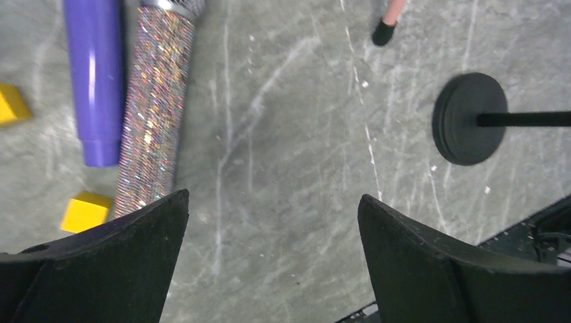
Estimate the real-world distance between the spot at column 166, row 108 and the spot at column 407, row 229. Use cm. 18.4 cm
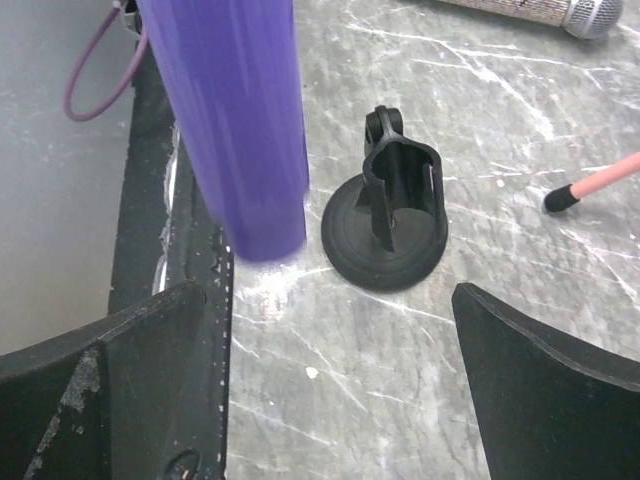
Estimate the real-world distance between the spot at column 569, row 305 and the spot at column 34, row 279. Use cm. 49.9 cm
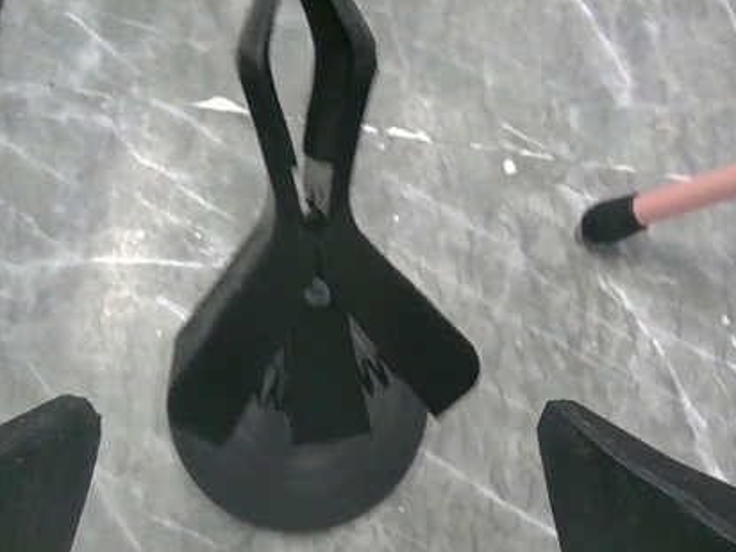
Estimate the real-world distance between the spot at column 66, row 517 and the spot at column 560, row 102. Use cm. 32.0 cm
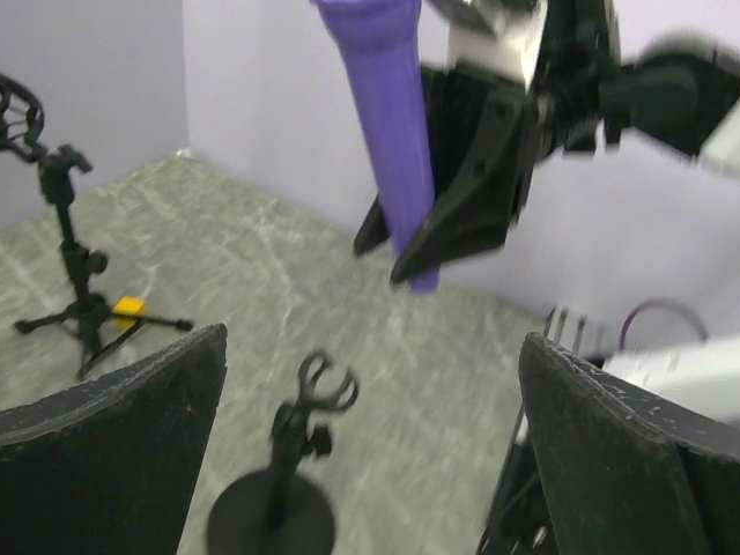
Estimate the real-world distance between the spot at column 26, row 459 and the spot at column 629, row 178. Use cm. 68.9 cm
